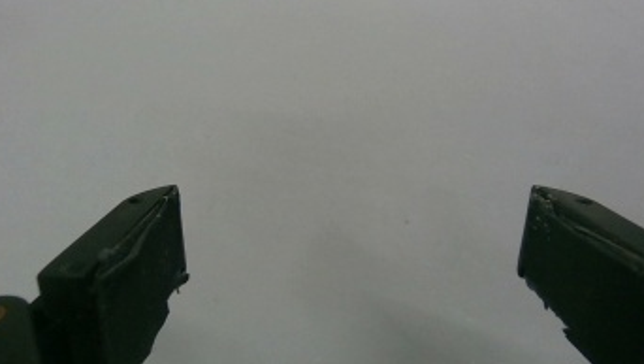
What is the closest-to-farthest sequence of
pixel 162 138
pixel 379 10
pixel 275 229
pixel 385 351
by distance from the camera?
pixel 385 351 < pixel 275 229 < pixel 162 138 < pixel 379 10

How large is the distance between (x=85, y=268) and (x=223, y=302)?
0.078 metres

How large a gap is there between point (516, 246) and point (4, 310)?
0.149 m

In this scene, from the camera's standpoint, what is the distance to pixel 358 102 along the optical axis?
18.7 centimetres

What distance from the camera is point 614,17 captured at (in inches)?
9.10

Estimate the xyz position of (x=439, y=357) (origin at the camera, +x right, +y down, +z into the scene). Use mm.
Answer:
(37, 55, 128)

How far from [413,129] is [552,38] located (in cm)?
10.6

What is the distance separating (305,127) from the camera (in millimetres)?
178

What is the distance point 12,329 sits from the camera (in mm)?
57

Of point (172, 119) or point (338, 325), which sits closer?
point (338, 325)

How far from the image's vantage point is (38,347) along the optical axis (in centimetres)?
6.0

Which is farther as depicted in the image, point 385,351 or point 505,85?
point 505,85

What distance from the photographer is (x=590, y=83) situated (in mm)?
200

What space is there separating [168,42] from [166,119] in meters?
0.053

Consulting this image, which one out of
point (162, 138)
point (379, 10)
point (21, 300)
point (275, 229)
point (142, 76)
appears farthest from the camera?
point (379, 10)

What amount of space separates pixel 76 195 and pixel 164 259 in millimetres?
97

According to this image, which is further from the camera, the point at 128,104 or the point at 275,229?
the point at 128,104

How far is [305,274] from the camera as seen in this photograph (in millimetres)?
141

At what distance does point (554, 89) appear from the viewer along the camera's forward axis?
197 mm

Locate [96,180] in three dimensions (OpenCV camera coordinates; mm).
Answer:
(-90, -1, 161)

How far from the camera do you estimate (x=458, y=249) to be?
0.486 ft

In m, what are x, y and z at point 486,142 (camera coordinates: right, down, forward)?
(0.071, -0.017, 0.177)
